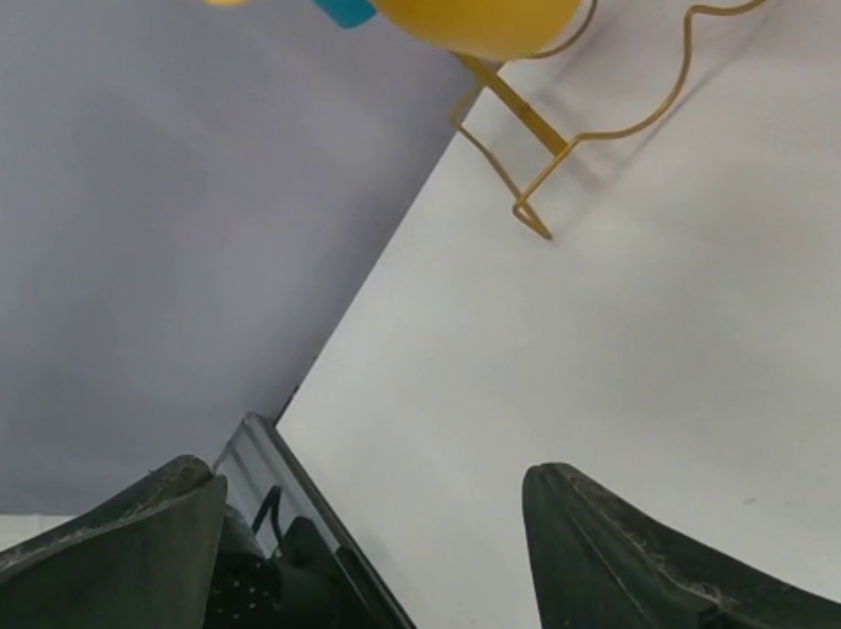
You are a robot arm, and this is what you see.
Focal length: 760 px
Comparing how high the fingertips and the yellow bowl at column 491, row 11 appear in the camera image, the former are lower.
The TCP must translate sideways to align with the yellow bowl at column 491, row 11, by 5 centimetres to the right.
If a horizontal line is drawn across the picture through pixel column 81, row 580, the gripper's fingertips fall above it.
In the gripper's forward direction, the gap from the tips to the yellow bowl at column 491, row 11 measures 24 centimetres.
